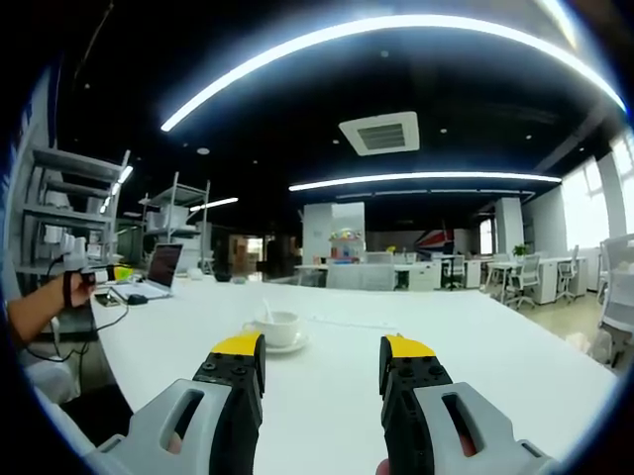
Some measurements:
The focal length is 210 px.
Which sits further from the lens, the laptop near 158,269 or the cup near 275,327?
It's the laptop.
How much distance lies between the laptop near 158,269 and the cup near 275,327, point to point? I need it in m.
0.871 meters
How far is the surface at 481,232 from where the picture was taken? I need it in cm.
About 463.3 centimeters.
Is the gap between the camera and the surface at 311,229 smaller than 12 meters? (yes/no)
yes
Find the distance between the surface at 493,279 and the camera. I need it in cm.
Approximately 319.4 centimeters.
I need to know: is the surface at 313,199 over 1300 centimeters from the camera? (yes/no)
no
